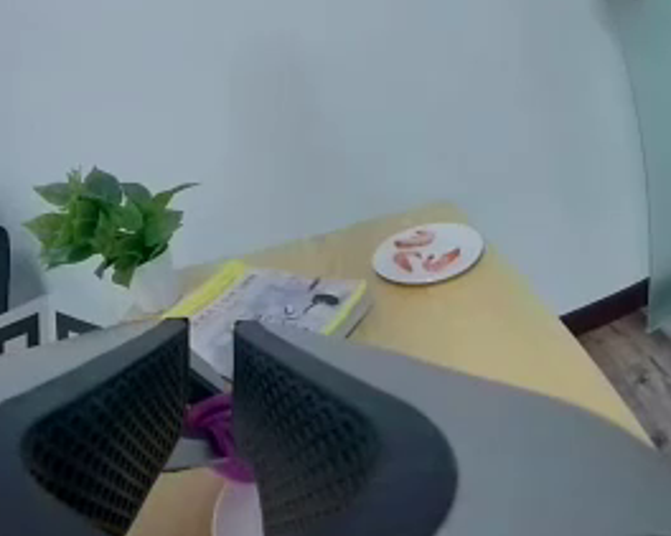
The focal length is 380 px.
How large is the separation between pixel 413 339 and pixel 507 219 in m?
0.719

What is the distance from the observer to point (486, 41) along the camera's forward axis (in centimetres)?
83.7

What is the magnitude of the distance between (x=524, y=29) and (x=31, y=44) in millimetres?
1414

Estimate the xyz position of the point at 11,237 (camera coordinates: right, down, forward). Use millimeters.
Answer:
(-1140, -33, 1080)

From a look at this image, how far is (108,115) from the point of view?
89.2cm

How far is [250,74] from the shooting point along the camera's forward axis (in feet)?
2.809

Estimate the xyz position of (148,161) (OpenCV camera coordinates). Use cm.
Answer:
(-51.6, -28.1, 95.5)

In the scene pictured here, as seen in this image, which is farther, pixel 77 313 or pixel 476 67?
pixel 476 67

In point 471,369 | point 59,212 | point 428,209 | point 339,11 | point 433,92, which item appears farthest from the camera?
point 433,92

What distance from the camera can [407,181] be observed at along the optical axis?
0.989 metres

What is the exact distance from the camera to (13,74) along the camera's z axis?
32.27 inches

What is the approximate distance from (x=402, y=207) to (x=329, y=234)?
13.15 inches

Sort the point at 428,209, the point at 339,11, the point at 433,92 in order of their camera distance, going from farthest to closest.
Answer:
the point at 433,92
the point at 339,11
the point at 428,209

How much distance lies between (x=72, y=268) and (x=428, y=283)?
114.0 centimetres

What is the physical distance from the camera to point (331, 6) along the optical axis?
0.787 metres

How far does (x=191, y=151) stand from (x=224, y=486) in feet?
2.757

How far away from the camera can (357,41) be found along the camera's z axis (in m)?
0.829

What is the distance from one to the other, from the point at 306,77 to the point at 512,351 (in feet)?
2.472

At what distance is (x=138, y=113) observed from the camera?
0.891m

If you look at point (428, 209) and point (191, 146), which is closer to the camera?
point (428, 209)

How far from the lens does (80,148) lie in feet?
3.071

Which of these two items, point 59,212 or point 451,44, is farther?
point 451,44

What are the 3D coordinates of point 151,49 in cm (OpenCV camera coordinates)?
(-47.2, -56.3, 81.2)
